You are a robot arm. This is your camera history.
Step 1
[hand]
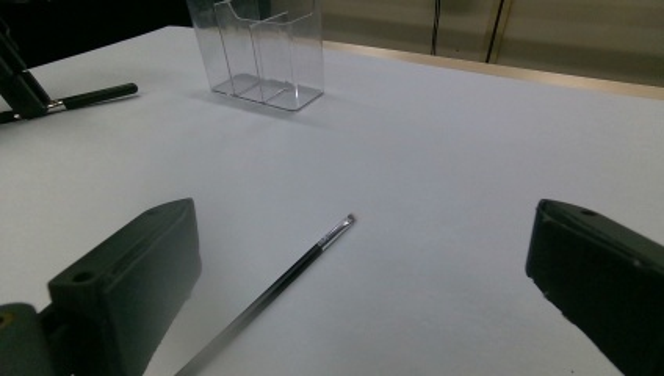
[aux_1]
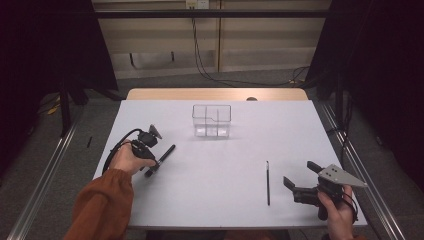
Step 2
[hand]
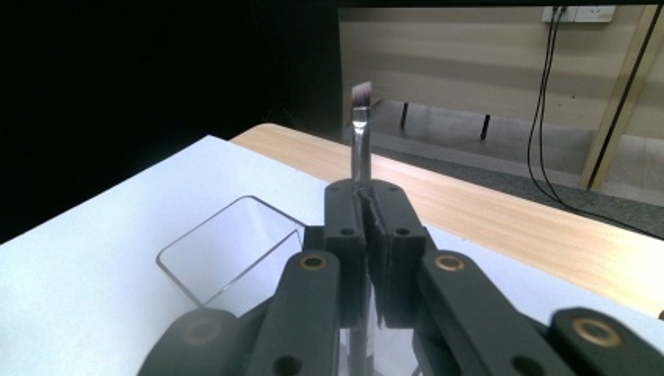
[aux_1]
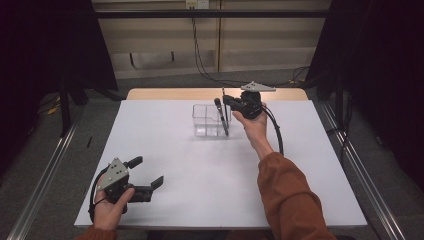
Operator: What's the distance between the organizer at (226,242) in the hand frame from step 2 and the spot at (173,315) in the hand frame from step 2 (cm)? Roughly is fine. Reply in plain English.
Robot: 11 cm
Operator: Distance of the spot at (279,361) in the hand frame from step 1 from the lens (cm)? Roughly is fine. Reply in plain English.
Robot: Approximately 15 cm.
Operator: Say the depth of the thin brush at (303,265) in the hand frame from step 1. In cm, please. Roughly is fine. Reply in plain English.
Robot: That's 20 cm.
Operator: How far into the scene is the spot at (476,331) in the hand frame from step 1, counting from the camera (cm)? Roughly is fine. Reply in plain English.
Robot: Close to 16 cm.
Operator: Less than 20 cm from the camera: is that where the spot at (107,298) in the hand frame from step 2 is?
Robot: nope
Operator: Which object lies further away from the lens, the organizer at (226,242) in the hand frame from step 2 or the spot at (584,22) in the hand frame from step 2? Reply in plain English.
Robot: The spot at (584,22) in the hand frame from step 2 is farther.
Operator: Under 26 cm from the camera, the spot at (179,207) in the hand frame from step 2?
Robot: nope
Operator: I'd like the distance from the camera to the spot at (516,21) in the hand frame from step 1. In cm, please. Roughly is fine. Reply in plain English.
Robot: It's about 128 cm away.
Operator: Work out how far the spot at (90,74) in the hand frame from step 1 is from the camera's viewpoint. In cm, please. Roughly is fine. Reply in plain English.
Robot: 46 cm.
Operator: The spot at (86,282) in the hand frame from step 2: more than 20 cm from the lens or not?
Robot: yep
